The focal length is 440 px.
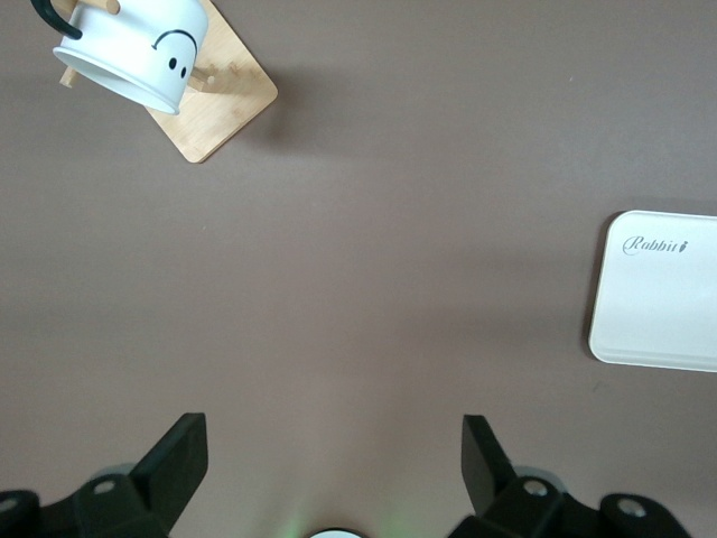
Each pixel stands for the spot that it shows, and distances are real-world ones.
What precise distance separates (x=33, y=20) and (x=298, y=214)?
44.8 centimetres

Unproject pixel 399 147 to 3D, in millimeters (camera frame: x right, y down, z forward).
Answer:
(52, -175, 602)

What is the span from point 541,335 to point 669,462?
11.31 inches

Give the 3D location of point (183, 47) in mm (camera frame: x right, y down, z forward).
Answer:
(-144, -182, 346)

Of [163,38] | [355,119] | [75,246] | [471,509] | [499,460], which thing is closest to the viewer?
[499,460]

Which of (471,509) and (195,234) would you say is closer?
(195,234)

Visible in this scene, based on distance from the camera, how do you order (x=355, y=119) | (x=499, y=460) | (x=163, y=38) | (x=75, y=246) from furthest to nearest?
(x=75, y=246) > (x=355, y=119) > (x=163, y=38) > (x=499, y=460)

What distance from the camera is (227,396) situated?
2.209 ft

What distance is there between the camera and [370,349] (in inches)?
25.63

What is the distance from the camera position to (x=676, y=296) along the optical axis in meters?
0.616

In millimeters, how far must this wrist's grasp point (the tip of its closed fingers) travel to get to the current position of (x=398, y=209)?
481

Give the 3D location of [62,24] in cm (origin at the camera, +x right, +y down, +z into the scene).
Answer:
(-21.1, -17.6, 30.4)

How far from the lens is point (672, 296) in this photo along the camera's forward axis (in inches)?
24.26

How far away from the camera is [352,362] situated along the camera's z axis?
0.656 metres

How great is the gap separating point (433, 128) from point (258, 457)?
0.566m

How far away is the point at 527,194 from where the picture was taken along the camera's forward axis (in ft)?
1.985

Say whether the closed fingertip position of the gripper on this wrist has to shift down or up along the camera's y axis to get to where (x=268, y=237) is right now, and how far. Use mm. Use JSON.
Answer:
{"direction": "up", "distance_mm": 115}

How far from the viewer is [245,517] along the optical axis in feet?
2.319

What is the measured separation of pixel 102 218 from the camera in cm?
63.6

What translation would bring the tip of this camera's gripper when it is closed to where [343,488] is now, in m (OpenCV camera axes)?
(-0.020, 0.280, 0.526)

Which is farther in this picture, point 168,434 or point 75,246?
point 75,246

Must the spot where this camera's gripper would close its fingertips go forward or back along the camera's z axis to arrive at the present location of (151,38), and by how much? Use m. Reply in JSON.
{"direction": "forward", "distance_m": 0.161}

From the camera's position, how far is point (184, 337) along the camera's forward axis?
2.168ft

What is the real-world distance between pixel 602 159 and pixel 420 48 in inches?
11.45

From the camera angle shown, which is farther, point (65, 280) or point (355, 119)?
point (65, 280)

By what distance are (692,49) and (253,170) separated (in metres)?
0.607

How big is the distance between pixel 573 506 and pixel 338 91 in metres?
0.583
